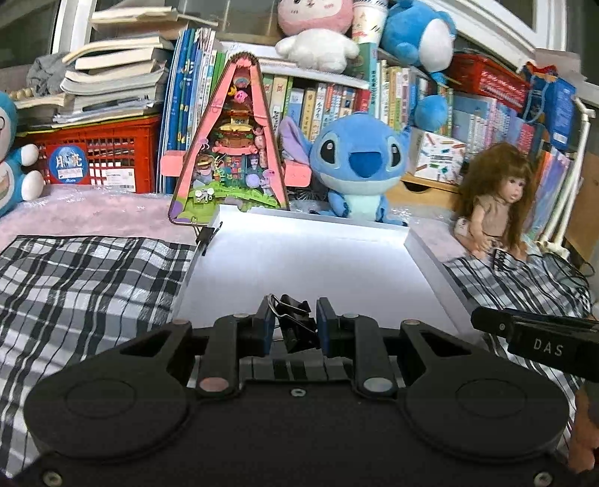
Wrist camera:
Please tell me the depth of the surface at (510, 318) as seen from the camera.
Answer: Somewhere near 0.153 m.
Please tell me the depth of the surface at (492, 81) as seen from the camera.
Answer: Somewhere near 0.458 m.
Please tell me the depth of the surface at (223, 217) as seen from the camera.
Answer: Somewhere near 0.388 m.
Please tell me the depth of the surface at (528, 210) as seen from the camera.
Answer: Somewhere near 0.446 m.
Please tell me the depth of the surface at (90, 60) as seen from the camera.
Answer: Somewhere near 0.291 m.
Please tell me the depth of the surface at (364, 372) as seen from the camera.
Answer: Somewhere near 0.064 m.
